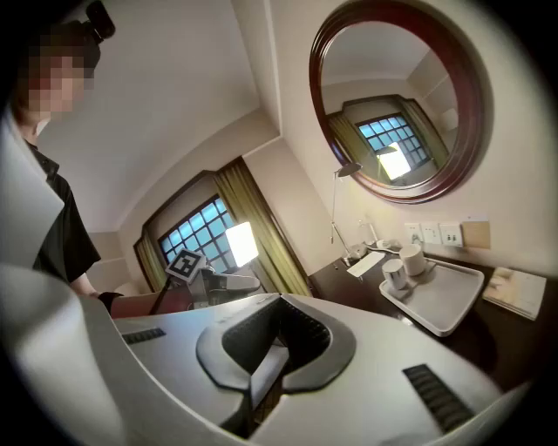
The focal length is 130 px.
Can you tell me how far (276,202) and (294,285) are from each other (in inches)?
41.39

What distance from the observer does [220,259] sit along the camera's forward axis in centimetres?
181.2

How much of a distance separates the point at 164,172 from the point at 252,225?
1664 millimetres

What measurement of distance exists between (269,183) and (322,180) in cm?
62.9

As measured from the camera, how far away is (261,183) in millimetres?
1542

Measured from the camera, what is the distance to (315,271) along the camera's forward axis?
1.51 metres

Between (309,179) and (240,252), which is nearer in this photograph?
(240,252)

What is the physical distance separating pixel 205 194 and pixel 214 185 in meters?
0.26

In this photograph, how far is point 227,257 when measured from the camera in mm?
1802

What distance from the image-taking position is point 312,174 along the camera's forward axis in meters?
1.36

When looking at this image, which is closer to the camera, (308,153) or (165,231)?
(308,153)

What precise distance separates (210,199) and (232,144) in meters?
0.83

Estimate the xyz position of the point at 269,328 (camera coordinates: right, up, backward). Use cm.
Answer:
(-0.8, -7.9, -8.5)

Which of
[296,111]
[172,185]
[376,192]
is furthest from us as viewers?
[172,185]

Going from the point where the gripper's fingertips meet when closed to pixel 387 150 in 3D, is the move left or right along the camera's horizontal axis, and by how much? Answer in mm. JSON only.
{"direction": "right", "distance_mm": 441}

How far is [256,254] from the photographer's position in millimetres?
1427

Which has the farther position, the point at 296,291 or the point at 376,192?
the point at 296,291

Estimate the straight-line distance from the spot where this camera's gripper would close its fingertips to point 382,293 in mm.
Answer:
533

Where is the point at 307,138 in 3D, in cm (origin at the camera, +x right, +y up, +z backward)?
(23.3, 74.9, -100.1)

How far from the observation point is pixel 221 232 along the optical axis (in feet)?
5.87

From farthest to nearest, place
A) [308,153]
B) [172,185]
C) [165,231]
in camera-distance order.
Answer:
[165,231] > [172,185] > [308,153]

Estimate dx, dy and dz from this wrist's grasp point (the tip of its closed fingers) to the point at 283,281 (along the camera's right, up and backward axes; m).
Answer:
(0.053, -0.674, -1.516)

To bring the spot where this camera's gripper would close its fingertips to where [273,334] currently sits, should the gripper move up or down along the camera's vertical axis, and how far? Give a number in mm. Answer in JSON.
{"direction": "down", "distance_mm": 35}

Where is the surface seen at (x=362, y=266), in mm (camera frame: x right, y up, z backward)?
(463, -234, -655)

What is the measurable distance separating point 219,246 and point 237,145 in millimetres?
1429

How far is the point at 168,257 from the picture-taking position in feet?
5.86

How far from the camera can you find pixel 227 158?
1552 millimetres
